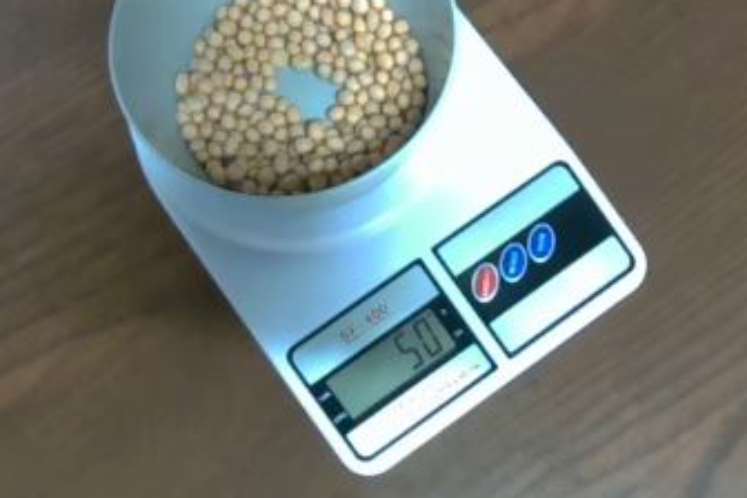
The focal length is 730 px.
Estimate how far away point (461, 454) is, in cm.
30.5
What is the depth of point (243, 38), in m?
0.280
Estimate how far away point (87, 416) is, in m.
0.309
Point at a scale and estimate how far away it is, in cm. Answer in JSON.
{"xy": [410, 283], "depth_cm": 29.5}
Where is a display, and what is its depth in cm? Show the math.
Location: (419, 343)
Opposite edges: (339, 402), (443, 326)
Size in pixels = √((443 - 339)² + (402 - 326)²) = 129 px
Physical size ≈ 5.2 cm
Depth = focal length · physical size / size in pixels = 730 · 5.2 / 129 = 29.4 cm
